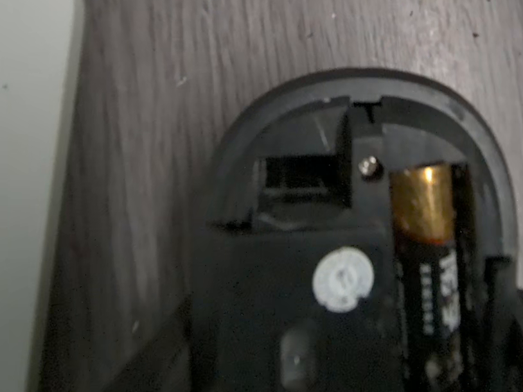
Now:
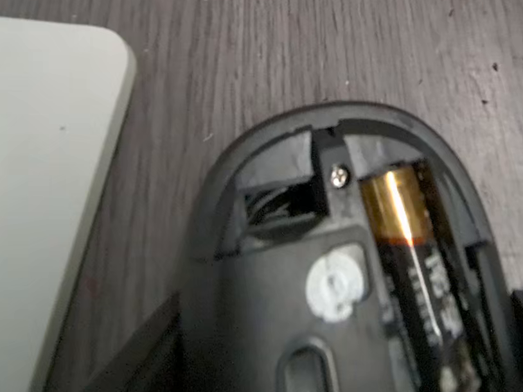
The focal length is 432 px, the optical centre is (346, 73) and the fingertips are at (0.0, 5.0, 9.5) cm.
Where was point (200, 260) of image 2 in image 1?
[207, 225]
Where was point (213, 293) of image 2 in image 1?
[219, 266]
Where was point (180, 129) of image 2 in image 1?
[148, 73]
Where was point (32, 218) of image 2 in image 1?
out of view
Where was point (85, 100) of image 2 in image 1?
[27, 51]
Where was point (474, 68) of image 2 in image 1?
out of view
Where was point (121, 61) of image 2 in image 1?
[66, 0]
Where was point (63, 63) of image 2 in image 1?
out of view
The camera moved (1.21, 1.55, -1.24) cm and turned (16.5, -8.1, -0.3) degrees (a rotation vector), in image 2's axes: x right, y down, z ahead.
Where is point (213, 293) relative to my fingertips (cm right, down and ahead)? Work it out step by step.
Same point in image 1: (219, 266)
Lens distortion: small
Corrected for the turn = (219, 266) rotated by (-16.5, 8.1, 0.3) degrees = (264, 431)
Parallax in y = 431 - 293 = 138 px
Pixels from centre = 431 - 73 = 358 px
Depth = (focal length * move down - pixels from centre * move ahead) / parallax = (432 * 1.55 - 358 * (-1.24)) / 138 = (669.6 - (-443.92)) / 138 = 1113.52 / 138 = 8.1 cm
Right of the camera ~ -2.5 cm
Down from the camera ~ 3.9 cm
From the fingertips = (right, down, depth) - fingertips = (-2.5, 3.9, 8.1) - (0.0, 5.0, 9.5) = (-2.5, -1.1, -1.4) cm
Between the fingers? maybe
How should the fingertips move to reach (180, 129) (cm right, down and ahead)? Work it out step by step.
Same point in image 1: (148, 73)
Lens distortion: small
Corrected for the turn = (148, 73) rotated by (-16.5, 8.1, 0.3) degrees = (211, 197)
Parallax in y = 197 - 129 = 68 px
Pixels from centre = 197 - 73 = 124 px
Depth = (focal length * move down - pixels from centre * move ahead) / parallax = (432 * 1.55 - 124 * (-1.24)) / 68 = (669.6 - (-153.76)) / 68 = 823.36 / 68 = 12.1 cm
Right of the camera = (x - centre x) * depth / focal length = (180 - 346) * 12.1 / 432 = -4.6 cm
Down from the camera = (y - centre y) * depth / focal length = (129 - 73) * 12.1 / 432 = 1.6 cm
From the fingertips = (right, down, depth) - fingertips = (-4.6, 1.6, 12.1) - (0.0, 5.0, 9.5) = (-4.6, -3.4, 2.6) cm
Between the fingers? no
